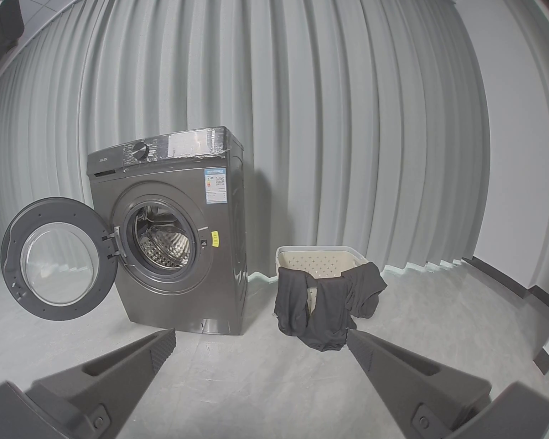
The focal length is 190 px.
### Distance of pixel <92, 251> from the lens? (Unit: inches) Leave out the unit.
18.8

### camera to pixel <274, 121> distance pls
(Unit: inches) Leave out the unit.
38.9

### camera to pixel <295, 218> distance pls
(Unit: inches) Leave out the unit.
47.0

